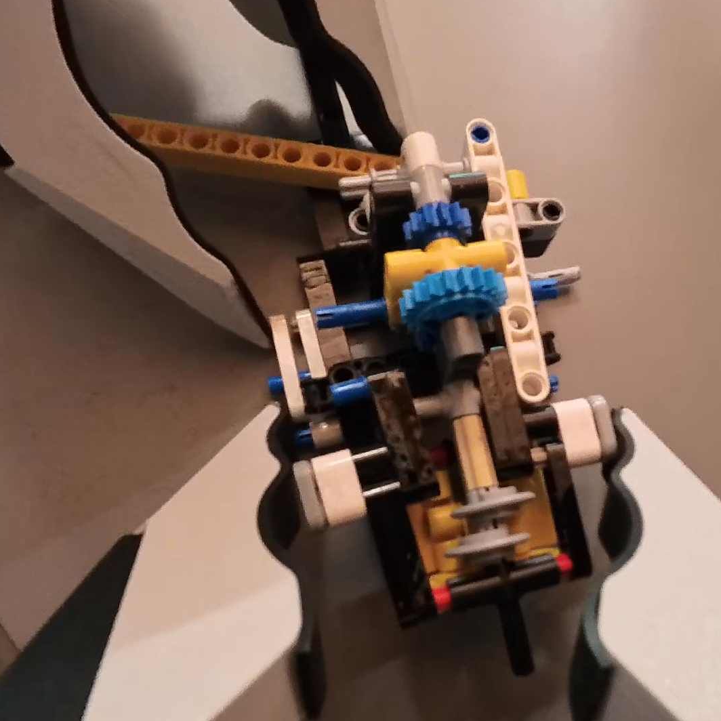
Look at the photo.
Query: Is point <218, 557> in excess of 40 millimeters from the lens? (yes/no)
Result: Yes.
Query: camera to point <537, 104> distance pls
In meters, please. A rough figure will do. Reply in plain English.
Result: Point <537, 104> sits 0.20 meters from the camera.
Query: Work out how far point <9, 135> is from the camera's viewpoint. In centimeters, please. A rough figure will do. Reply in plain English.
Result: Point <9, 135> is at a depth of 12 centimeters.
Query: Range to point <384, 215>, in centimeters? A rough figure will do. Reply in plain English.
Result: The distance between the lens and point <384, 215> is 12 centimeters.
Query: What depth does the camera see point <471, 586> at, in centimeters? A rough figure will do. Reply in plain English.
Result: Looking through the camera, point <471, 586> is about 10 centimeters away.
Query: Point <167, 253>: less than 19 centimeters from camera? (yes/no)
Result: Yes.
